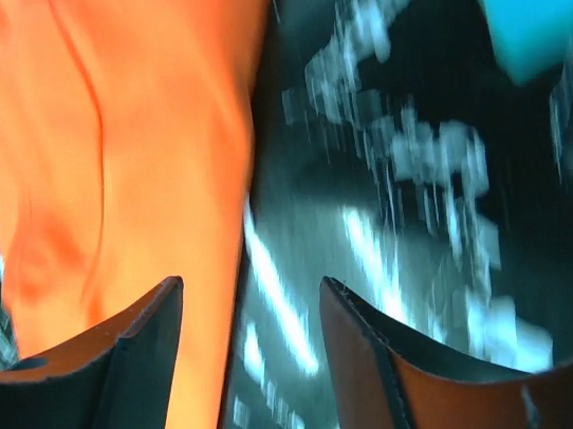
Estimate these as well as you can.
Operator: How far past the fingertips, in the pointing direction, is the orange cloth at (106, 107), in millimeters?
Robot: 98 millimeters.
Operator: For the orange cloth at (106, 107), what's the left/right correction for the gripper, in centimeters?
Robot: Left by 7.1 centimeters.
